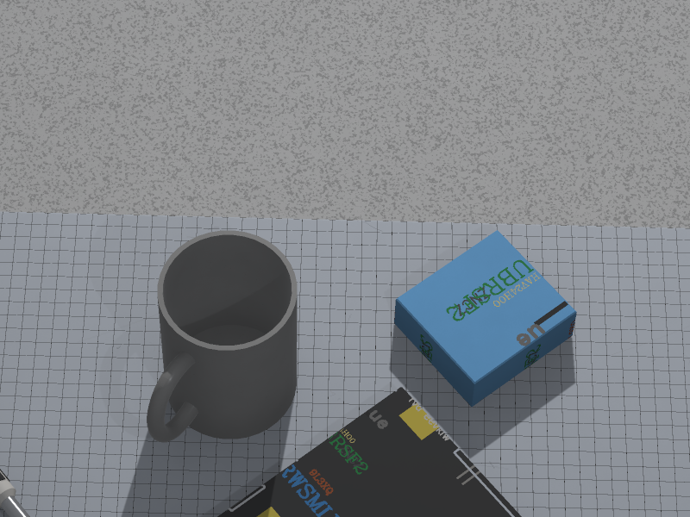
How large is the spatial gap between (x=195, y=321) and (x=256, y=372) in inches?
3.62

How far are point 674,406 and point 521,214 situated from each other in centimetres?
110.0

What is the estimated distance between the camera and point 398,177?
261.2 centimetres

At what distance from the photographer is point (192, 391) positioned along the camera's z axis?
56.86 inches

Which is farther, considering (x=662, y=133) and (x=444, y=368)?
(x=662, y=133)

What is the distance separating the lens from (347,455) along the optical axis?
1448 millimetres

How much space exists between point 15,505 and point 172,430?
9.8cm

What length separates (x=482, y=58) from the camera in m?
2.69

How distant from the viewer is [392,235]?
1557mm

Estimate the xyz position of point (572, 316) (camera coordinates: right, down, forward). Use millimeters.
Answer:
(133, 34, 1498)

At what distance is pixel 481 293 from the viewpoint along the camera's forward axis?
150.2cm

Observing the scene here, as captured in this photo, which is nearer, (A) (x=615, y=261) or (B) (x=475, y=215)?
(A) (x=615, y=261)

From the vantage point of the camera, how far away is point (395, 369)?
59.39 inches

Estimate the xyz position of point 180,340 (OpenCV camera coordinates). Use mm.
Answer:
(-90, 45, 1402)

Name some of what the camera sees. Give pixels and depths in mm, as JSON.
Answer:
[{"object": "mug", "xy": [225, 310], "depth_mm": 1503}]

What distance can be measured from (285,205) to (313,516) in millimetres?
1181

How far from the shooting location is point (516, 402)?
1.50m
